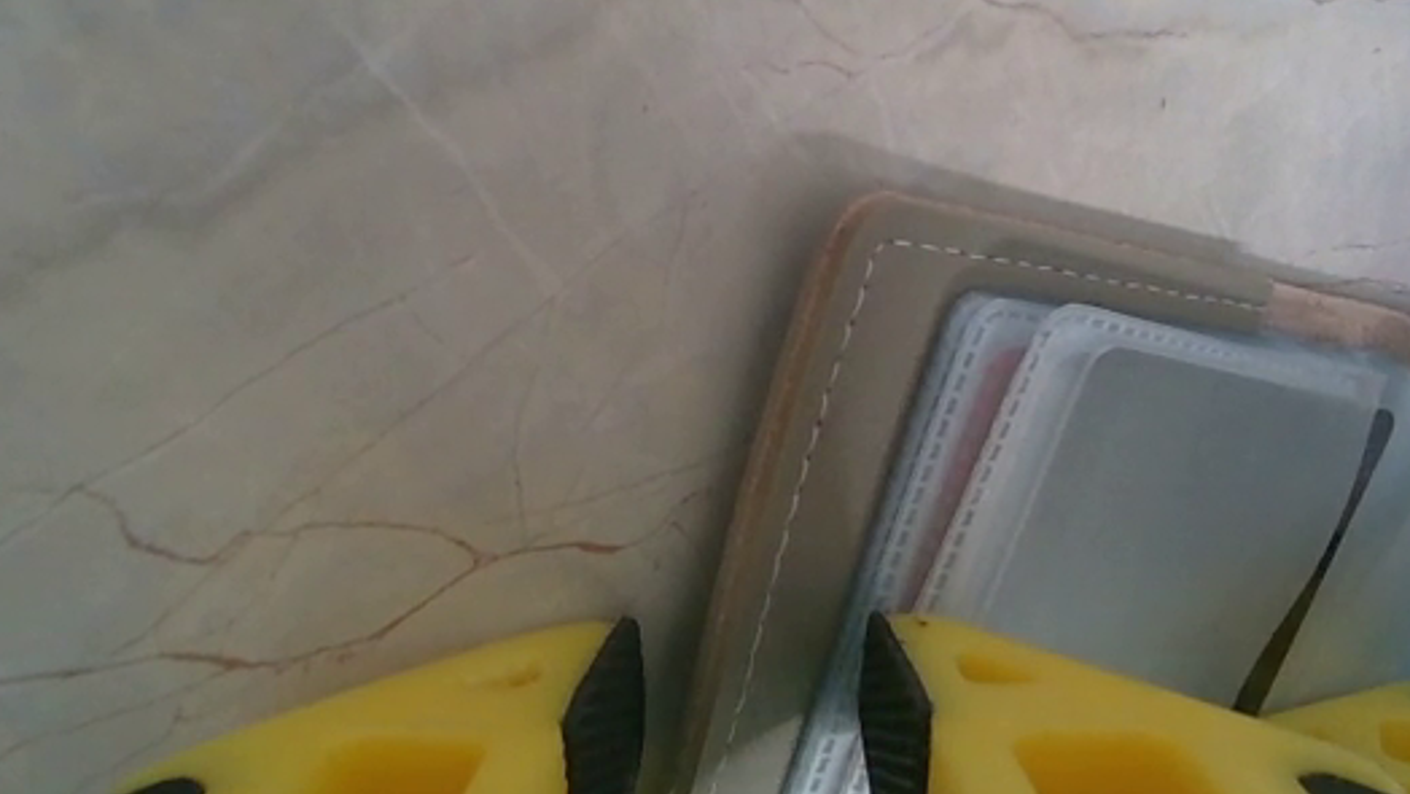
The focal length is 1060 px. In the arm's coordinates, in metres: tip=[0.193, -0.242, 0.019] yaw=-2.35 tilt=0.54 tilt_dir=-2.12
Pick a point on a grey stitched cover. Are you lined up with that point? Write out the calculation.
Grey stitched cover: at (827, 399)
Spot straight below the gripper: (749, 669)
Error right in the image ≈ 0.006 m
Error up in the image ≈ 0.025 m
Image right, in the arm's axes = (cos(yaw), sin(yaw)) = (cos(-2.35), sin(-2.35)) = (-0.703, -0.711)
Image up, in the arm's axes = (-sin(yaw), cos(yaw)) = (0.711, -0.703)
Move = error right * image right + error up * image up = 0.006 * (-0.703, -0.711) + 0.025 * (0.711, -0.703) = (0.014, -0.022) m
Target = tip + move = (0.193, -0.242) + (0.014, -0.022) = (0.207, -0.264) m
Distance to move = sqrt(0.014^2 + (-0.022)^2) = 0.026 m
Lined up (within 0.02 m)? 0.026 >= 0.02, so no
